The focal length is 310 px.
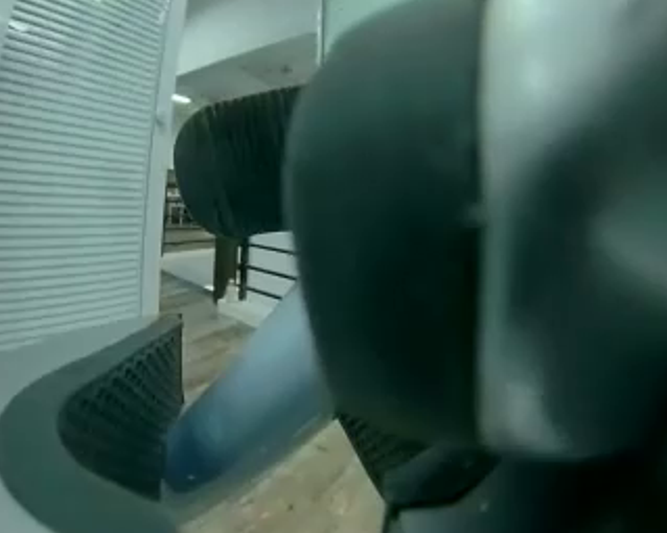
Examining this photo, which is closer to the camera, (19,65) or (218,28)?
(19,65)

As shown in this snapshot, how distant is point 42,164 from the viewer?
487 mm

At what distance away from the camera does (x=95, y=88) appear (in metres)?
0.534

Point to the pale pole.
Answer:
(237, 396)

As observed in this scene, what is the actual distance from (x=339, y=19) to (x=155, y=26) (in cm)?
119.3

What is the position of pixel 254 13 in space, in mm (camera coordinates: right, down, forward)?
(-628, -2274, 2181)

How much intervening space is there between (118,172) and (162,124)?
7.64 inches

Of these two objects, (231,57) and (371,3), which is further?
(231,57)

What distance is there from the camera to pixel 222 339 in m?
2.270

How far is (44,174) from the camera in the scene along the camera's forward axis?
0.498 m

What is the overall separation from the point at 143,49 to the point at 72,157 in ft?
1.225

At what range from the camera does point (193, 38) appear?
2553 mm

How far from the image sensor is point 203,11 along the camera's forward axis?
95.20 inches

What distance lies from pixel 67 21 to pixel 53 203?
0.459m

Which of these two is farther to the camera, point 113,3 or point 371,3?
point 371,3

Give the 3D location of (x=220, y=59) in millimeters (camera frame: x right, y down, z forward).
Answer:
(-1032, -1967, 2439)

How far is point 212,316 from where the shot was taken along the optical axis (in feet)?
8.528

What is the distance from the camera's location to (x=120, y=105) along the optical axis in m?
0.605
